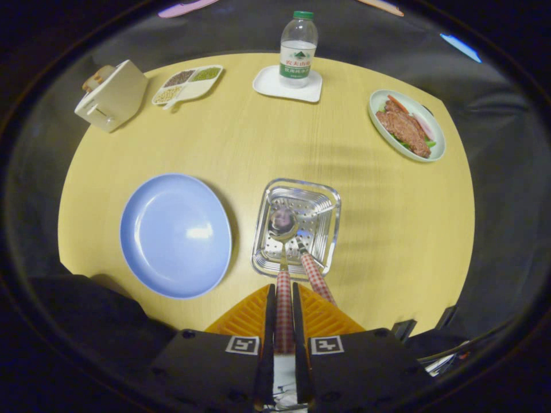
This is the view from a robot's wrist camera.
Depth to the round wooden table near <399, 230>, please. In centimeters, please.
Somewhere near 25.7 cm.
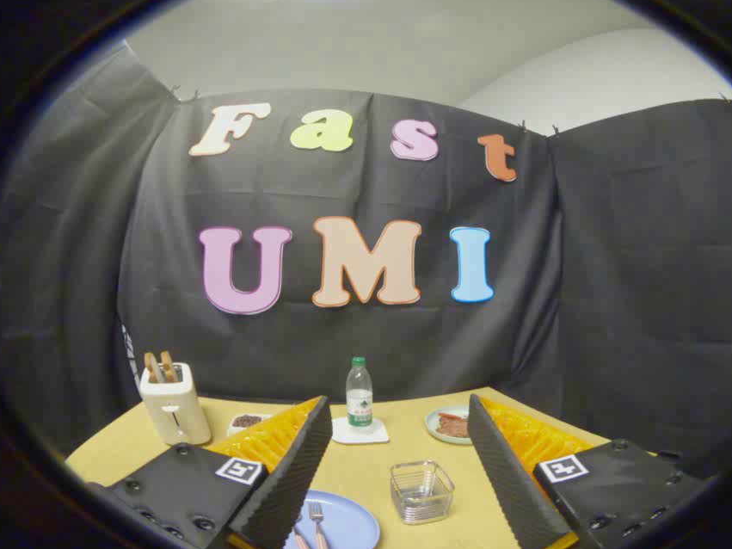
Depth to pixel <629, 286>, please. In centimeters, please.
Somewhere near 64.0 cm.
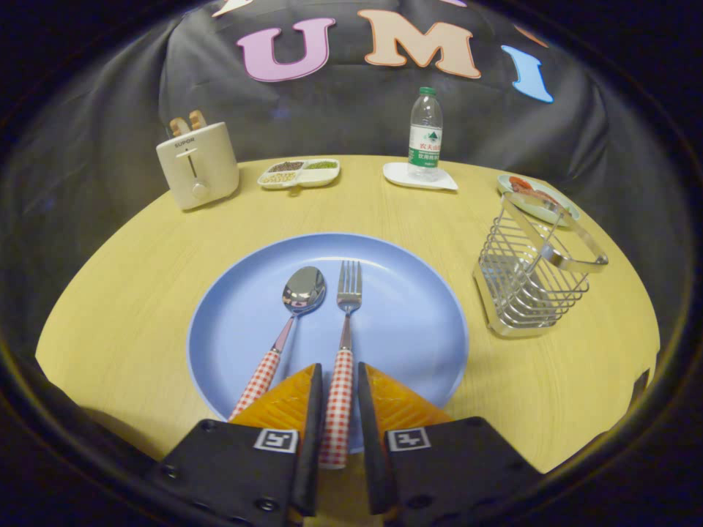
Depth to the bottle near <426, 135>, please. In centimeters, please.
Somewhere near 36.3 cm.
